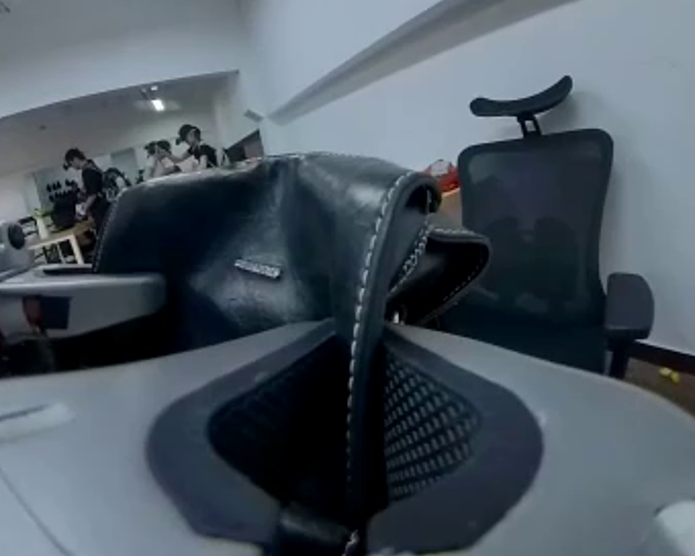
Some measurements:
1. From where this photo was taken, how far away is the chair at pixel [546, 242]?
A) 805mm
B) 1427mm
A)
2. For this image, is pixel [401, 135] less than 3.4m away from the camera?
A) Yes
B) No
A)
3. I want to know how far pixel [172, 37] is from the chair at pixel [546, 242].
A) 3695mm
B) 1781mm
A)
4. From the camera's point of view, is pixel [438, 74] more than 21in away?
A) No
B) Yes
B)
